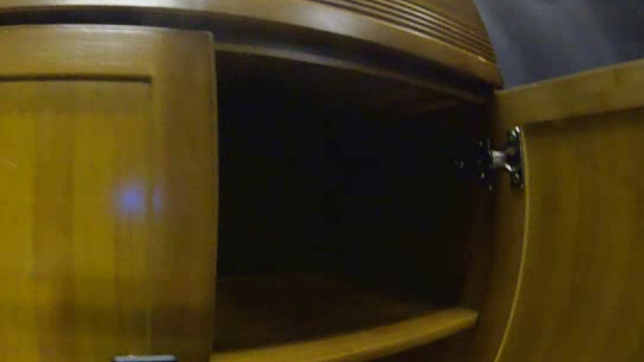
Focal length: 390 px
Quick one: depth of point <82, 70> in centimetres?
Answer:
14.0
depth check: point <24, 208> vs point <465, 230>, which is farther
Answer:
point <465, 230>
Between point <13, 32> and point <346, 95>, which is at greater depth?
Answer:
point <346, 95>
